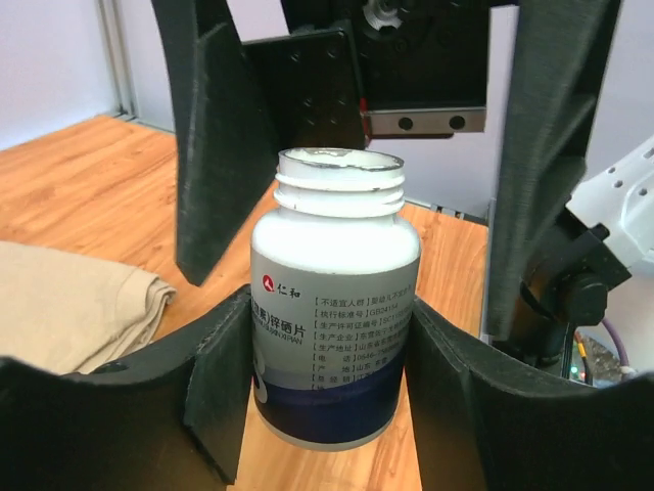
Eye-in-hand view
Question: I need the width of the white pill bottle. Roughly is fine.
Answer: 46 mm

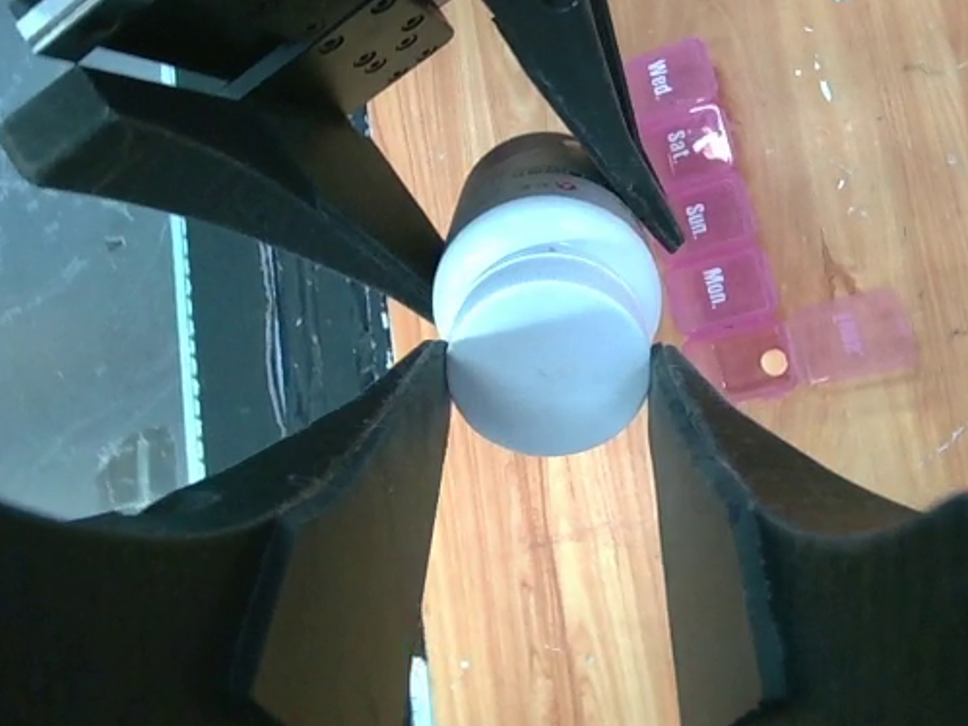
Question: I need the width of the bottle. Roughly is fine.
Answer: 48 mm

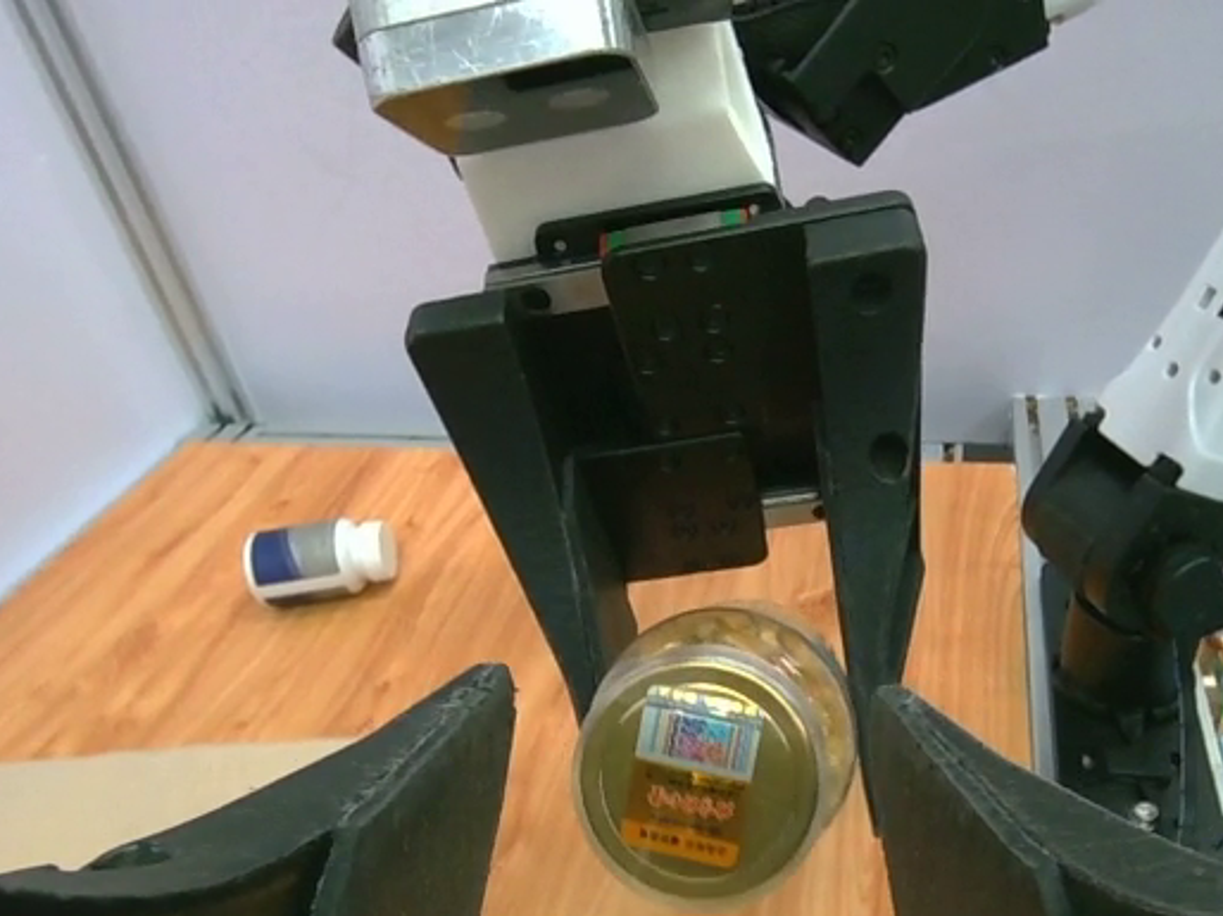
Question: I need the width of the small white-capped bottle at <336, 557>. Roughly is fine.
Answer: 48 mm

